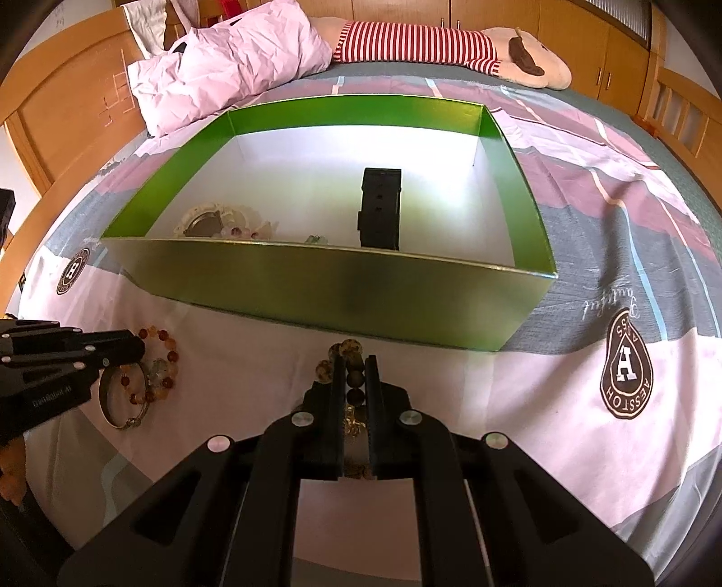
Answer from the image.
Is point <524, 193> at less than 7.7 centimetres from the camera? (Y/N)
N
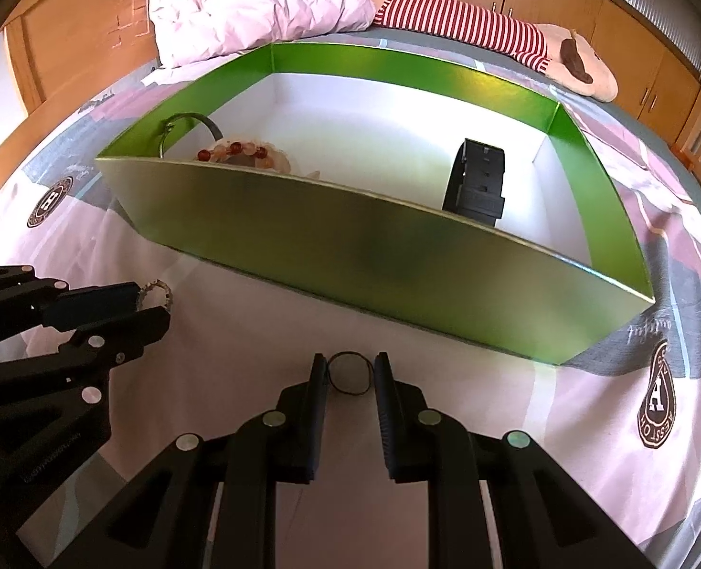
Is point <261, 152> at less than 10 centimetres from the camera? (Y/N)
N
